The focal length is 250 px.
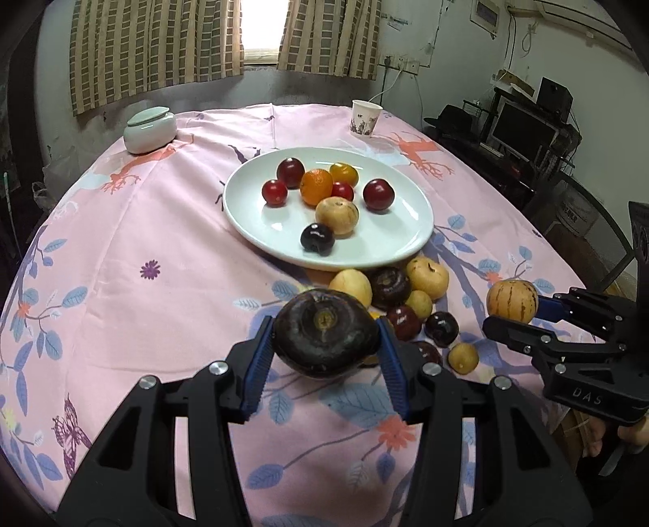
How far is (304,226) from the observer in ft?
0.918

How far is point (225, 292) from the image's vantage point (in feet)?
0.696

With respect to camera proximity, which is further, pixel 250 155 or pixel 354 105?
pixel 354 105

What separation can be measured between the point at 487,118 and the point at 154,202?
1793mm

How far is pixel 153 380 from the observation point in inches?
2.49

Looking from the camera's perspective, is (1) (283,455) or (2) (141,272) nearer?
(1) (283,455)

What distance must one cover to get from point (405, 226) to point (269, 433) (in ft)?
0.879

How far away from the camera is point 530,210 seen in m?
0.690

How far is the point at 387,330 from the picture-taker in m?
0.106

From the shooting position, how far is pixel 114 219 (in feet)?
0.843

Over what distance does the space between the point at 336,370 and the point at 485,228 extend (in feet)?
1.156

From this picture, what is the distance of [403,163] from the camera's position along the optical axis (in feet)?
1.464

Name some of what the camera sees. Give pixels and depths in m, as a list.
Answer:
- dark fruit (325, 336): 0.103 m

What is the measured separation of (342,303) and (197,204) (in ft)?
0.884

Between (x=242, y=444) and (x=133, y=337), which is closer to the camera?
(x=242, y=444)

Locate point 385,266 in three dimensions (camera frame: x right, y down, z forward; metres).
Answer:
(0.057, 0.008, 0.229)

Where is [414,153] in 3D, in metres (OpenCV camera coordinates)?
(0.199, -0.231, 0.491)

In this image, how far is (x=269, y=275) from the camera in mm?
227
